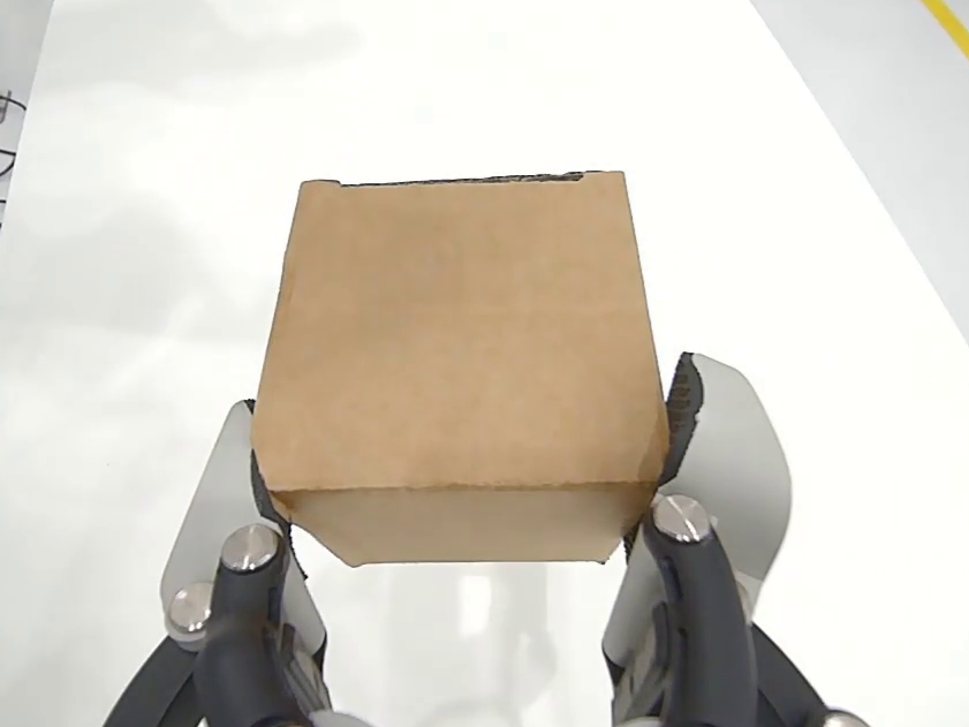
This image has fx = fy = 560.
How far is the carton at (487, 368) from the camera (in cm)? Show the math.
Real size ≈ 7.7 cm
Opposite edges: (261, 374), (656, 364)
Size in pixels = √((656 - 261)² + (374 - 364)²) = 395 px
Depth = focal length × real size / size in pixels = 560 × 7.7 / 395 = 10.9 cm
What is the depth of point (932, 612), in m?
0.279
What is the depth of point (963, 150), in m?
1.393
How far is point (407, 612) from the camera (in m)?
0.265
